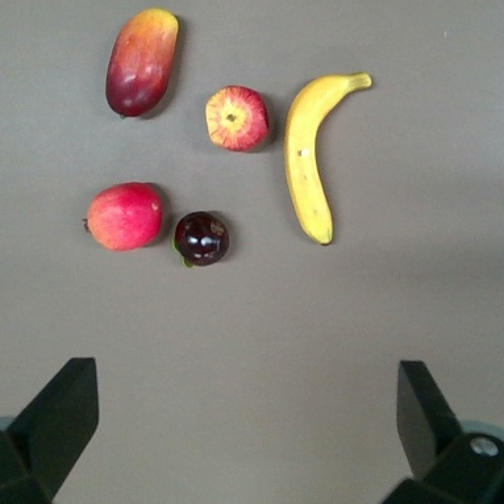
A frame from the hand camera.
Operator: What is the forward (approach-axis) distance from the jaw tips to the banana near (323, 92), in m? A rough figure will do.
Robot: Still 0.39 m.
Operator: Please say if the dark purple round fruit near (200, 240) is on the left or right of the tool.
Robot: For the dark purple round fruit near (200, 240), it's left.
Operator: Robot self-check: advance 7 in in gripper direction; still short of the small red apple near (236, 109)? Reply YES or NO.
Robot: YES
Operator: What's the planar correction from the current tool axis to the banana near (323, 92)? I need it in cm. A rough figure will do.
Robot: The in-plane displacement from the gripper axis to the banana near (323, 92) amounts to 6 cm to the right and 14 cm up.
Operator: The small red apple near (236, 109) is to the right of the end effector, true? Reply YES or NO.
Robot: NO
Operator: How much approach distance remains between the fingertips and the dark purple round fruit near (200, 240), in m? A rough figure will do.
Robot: Roughly 0.38 m ahead of the tips.
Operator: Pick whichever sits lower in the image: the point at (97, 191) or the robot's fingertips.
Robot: In the image, the robot's fingertips appear lower than the point at (97, 191).
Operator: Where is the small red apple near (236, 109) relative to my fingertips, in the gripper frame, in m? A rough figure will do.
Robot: Using the gripper's own axes, the move from the fingertips to the small red apple near (236, 109) is 0.03 m to the left, 0.12 m up and 0.37 m forward.
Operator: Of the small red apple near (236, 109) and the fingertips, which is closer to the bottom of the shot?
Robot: The fingertips are nearer the bottom of the shot than the small red apple near (236, 109).
